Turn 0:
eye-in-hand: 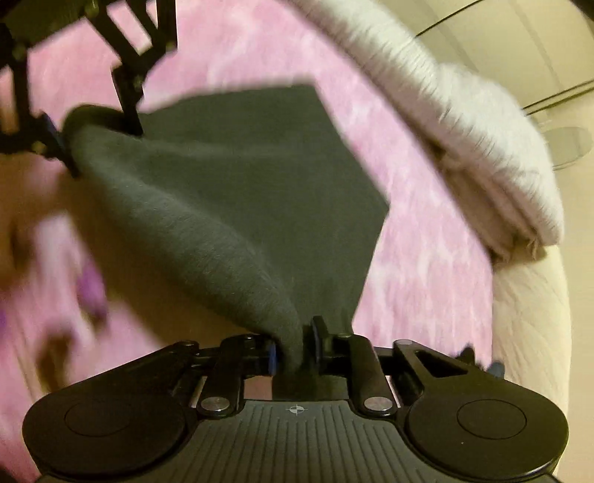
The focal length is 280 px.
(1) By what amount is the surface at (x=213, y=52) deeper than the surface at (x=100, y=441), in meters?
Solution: Approximately 0.238 meters
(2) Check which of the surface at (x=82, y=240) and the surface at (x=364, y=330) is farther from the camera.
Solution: The surface at (x=364, y=330)
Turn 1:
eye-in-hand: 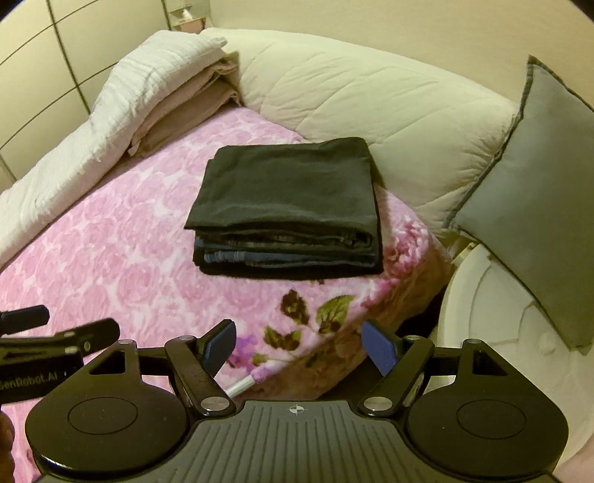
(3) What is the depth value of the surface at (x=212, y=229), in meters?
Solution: Approximately 0.462 meters
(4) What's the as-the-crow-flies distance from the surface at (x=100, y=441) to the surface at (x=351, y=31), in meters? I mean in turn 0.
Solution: Approximately 0.685 meters
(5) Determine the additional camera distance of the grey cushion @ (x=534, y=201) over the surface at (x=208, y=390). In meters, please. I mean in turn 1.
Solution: Approximately 0.260 meters
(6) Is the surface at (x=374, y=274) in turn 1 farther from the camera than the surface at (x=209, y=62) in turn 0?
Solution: Yep
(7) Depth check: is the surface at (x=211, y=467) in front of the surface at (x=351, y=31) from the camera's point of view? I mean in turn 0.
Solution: Yep
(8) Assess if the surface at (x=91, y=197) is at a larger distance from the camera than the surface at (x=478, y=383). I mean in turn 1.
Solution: Yep
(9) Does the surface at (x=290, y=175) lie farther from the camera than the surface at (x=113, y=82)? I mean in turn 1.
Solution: Nope
